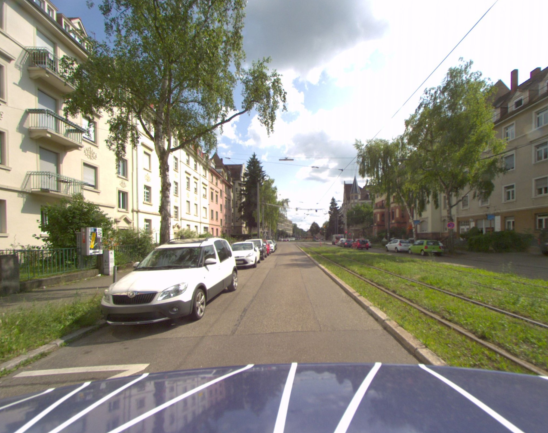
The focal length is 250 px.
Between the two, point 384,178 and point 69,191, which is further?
point 384,178

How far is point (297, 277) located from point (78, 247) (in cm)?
836

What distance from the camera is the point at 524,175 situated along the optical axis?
22947 mm

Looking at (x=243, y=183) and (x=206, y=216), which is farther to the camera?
(x=243, y=183)

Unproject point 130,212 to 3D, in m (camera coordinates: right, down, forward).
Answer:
(-12.19, -0.18, 22.49)

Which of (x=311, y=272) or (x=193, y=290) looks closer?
(x=193, y=290)

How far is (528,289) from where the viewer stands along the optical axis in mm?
6448

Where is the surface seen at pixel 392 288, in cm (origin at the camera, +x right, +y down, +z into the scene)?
(357, 217, 698)

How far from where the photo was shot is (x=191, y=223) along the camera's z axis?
1395 inches

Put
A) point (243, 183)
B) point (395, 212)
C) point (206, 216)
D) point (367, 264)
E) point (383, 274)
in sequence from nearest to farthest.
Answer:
point (383, 274) < point (367, 264) < point (206, 216) < point (395, 212) < point (243, 183)

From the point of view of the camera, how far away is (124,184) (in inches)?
867

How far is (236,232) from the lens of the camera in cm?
6277

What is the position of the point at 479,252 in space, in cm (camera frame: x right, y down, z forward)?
(1866, 326, 2072)

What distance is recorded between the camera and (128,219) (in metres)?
21.8

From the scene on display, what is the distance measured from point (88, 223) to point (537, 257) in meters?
27.2

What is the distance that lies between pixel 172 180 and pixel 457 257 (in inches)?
1182

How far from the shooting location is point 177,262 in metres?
6.43

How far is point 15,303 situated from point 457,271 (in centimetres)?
1542

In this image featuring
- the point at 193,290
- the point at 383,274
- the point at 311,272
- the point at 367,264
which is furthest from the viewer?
the point at 367,264

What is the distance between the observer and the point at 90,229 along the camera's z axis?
1106cm

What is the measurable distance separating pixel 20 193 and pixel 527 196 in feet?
126

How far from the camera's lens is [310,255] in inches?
820

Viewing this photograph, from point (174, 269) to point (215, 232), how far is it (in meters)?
40.8
